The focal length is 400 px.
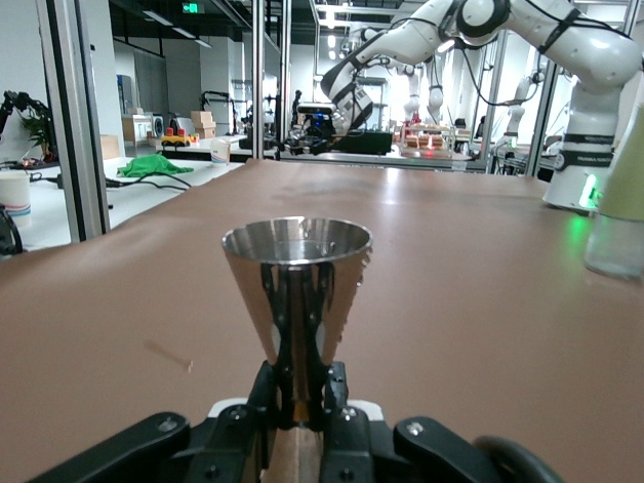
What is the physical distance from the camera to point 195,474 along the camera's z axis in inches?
3.34

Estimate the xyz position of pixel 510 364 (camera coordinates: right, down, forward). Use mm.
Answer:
(165, 108, 344)

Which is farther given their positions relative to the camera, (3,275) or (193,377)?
(3,275)

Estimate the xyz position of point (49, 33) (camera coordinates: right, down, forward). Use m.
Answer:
(-0.339, -0.259, 0.500)

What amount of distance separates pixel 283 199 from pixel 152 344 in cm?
65.8

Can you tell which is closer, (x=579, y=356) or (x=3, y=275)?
(x=579, y=356)

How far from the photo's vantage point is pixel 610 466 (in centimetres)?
24.2

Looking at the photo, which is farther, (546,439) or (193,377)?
(193,377)

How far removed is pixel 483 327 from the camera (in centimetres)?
40.5

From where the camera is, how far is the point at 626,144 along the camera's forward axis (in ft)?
1.765

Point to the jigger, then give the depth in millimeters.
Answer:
(295, 293), 112 millimeters

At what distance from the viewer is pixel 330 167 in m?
1.602

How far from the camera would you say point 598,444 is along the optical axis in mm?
258

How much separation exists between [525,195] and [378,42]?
62.4 centimetres

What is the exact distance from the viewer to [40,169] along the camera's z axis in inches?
50.55

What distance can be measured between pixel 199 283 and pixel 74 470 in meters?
0.394

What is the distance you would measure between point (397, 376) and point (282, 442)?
19.9 cm

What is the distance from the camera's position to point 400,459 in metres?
0.105
